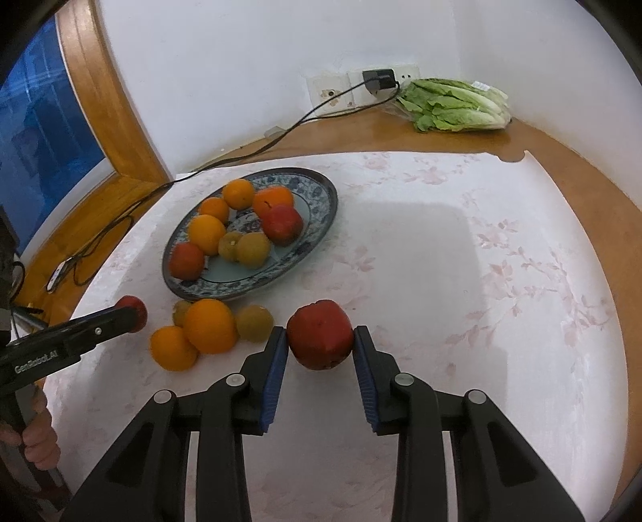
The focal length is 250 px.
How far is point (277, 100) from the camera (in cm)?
39.5
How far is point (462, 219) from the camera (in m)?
0.176
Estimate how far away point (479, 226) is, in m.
0.166
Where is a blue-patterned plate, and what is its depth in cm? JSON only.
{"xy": [224, 280], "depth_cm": 18.6}
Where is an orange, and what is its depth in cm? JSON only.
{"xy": [208, 323], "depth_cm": 13.3}
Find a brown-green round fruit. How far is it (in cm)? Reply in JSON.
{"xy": [255, 321], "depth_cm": 14.0}
